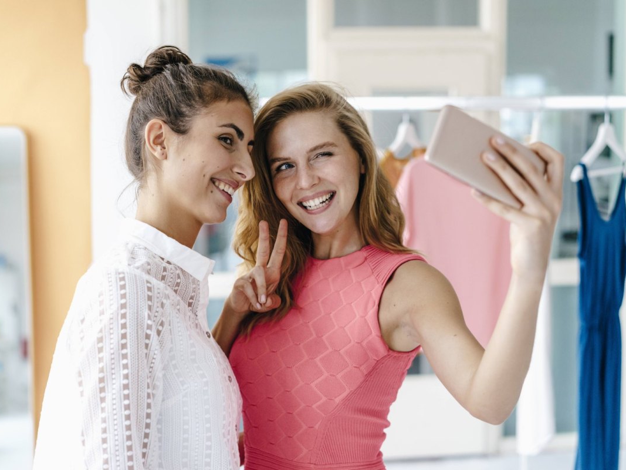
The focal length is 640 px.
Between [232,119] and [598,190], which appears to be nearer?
[232,119]

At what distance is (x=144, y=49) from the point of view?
277cm

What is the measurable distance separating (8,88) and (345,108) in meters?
1.82

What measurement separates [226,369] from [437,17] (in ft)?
8.32

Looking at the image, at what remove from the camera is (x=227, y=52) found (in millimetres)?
3175

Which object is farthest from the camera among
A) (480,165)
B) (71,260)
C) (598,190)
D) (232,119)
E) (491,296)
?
(598,190)

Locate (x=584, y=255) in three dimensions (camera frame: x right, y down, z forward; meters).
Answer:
(0.85, 0.07, 2.00)

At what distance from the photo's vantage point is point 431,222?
2296 millimetres

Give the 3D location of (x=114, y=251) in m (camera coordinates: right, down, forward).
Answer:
(-0.36, 0.03, 1.16)

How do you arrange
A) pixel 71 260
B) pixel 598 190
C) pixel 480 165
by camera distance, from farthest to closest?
pixel 598 190
pixel 71 260
pixel 480 165

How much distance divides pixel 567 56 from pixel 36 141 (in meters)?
2.64

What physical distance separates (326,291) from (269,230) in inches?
10.8

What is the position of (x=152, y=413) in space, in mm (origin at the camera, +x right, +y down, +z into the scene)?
(-260, 290, 1045)

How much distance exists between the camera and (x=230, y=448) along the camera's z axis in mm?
1168

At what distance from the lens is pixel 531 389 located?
2.10 m

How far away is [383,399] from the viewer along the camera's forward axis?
1412 millimetres

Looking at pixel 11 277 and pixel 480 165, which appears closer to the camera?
pixel 480 165

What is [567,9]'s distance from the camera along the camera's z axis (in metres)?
3.33

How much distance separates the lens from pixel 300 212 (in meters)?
1.50

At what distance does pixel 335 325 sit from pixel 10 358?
6.17 ft

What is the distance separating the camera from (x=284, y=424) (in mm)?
1390

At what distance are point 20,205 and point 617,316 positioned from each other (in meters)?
2.32

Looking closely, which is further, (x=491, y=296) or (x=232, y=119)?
(x=491, y=296)
